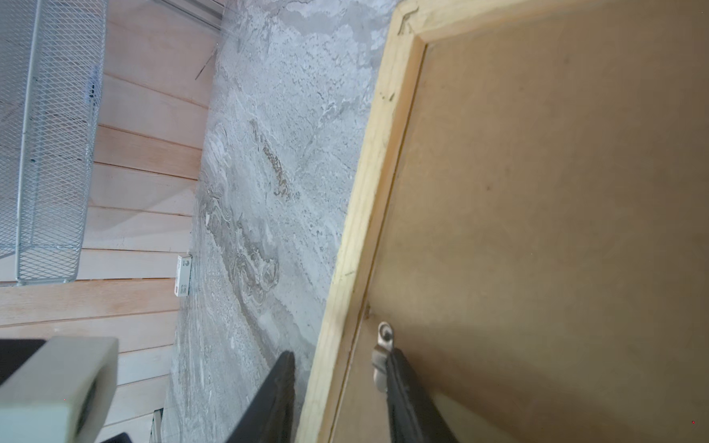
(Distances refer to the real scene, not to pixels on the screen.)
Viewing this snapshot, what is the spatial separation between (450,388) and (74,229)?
54.6 centimetres

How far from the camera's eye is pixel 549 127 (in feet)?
0.232

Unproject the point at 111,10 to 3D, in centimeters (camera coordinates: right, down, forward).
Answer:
(-35.8, -29.3, 36.6)

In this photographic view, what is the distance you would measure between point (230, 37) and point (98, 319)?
0.499 meters

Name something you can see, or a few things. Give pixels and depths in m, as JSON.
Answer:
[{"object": "clip", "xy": [384, 334], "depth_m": 0.106}, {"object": "small box", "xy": [183, 276], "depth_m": 0.402}]

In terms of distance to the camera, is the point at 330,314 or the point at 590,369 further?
the point at 330,314

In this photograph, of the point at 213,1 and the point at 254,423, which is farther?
the point at 213,1

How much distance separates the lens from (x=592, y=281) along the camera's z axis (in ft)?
0.209

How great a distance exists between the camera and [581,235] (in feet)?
0.214

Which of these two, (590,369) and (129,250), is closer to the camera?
(590,369)

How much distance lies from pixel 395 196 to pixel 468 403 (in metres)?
0.066

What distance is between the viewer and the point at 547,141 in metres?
0.071

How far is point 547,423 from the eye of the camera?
0.069 m

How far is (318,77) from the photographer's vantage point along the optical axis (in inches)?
6.94

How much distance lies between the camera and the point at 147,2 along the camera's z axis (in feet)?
1.268

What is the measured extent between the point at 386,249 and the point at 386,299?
1.8 cm

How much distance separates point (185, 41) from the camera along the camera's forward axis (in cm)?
42.8

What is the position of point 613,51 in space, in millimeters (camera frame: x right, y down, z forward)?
(58, -36, 63)
